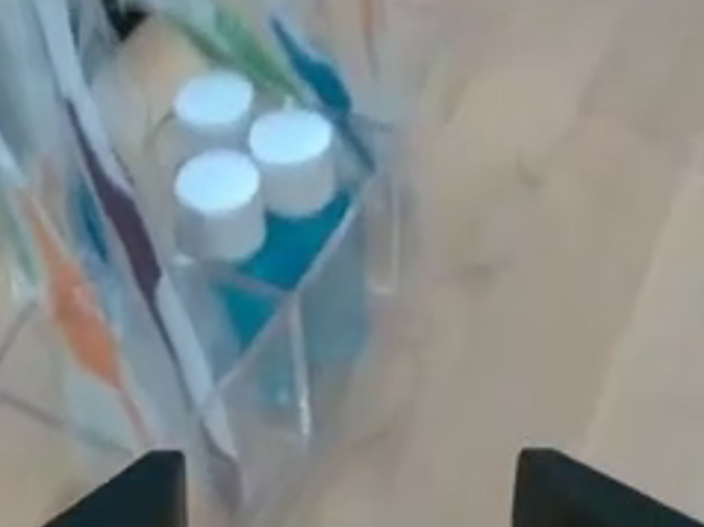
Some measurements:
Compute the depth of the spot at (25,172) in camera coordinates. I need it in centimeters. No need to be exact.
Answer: 19
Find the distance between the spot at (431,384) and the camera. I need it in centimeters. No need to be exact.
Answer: 32
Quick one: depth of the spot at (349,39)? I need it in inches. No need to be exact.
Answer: 11
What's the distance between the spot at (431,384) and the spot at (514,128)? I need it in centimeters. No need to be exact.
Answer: 13
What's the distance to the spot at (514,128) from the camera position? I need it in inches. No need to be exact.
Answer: 16
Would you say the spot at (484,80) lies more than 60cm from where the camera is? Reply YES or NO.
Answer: NO.
